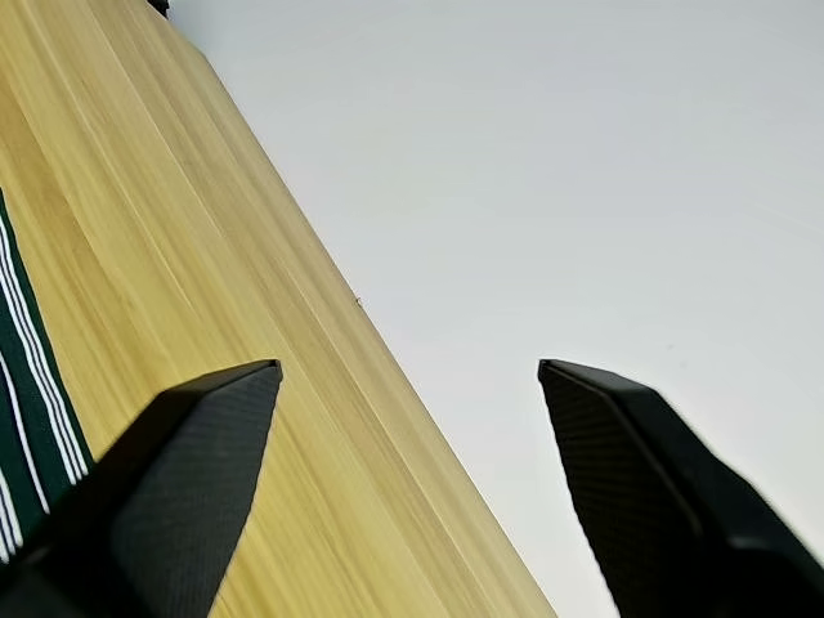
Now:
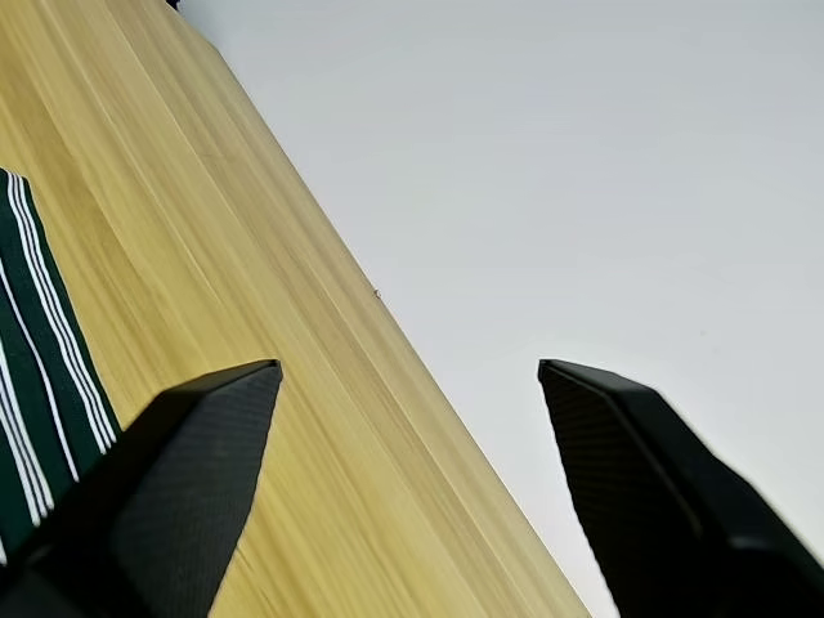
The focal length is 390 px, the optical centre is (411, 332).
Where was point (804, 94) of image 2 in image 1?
[771, 118]
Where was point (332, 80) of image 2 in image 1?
[318, 91]
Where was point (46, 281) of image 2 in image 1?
[15, 288]
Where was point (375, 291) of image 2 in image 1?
[356, 299]
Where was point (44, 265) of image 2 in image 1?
[13, 272]
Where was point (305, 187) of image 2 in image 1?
[289, 195]
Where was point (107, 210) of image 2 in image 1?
[81, 217]
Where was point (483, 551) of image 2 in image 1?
[454, 559]
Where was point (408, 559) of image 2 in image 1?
[376, 566]
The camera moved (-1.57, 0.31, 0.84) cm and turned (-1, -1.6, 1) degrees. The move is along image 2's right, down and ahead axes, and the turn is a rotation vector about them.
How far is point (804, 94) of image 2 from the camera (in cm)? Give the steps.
Same point in image 1: (771, 118)
Lens distortion: too large to triangulate
Depth by eye ≈ 51.1 cm
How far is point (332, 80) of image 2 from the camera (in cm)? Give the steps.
Same point in image 1: (318, 91)
Lens distortion: small
With the camera's turn undone = (318, 91) rotated by (1, 1.6, -1) degrees = (324, 85)
Disparity in x = 324 − 332 = -8 px, too small to triangulate
Depth by eye ≈ 66.9 cm
